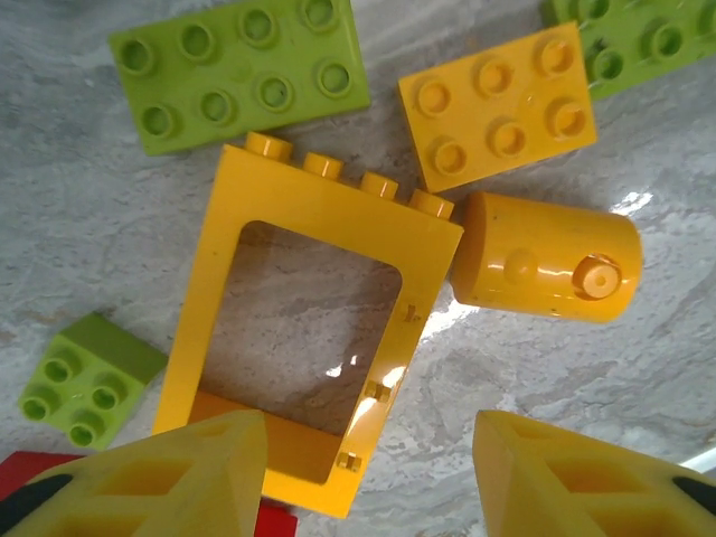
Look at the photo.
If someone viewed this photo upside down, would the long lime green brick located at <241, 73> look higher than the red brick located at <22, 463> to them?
no
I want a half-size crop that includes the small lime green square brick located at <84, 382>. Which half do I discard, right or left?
right
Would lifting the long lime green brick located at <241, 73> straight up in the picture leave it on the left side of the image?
yes
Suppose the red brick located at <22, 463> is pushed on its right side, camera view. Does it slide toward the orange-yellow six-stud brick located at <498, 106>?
no
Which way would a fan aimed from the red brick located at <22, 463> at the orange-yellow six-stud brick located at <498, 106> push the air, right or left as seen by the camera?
right
